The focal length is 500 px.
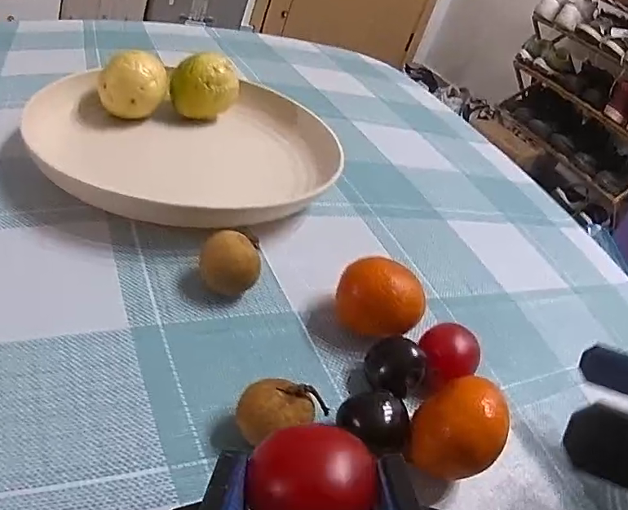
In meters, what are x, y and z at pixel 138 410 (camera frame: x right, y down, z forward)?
(-0.063, 0.054, 0.166)

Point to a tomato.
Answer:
(313, 483)

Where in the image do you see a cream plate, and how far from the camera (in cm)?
[195,186], 28.4 cm

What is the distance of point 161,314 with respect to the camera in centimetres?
20.5

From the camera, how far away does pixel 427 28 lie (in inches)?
99.86

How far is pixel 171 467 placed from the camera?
0.152 meters

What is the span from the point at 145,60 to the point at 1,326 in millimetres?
207

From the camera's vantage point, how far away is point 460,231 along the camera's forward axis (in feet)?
1.161

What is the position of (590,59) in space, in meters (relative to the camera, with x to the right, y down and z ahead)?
(1.063, -0.810, 1.652)

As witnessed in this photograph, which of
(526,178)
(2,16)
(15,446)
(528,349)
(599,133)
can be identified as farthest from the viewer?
(599,133)

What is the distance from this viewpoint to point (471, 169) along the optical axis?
18.32 inches

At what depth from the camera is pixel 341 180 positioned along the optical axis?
1.165 feet

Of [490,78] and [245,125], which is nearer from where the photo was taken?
[245,125]

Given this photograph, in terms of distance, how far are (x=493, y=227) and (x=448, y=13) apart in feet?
8.332

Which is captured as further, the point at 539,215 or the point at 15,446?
the point at 539,215

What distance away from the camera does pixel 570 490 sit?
195mm

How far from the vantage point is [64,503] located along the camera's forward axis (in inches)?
5.06

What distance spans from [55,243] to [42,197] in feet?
0.137

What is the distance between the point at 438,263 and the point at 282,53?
39.7cm
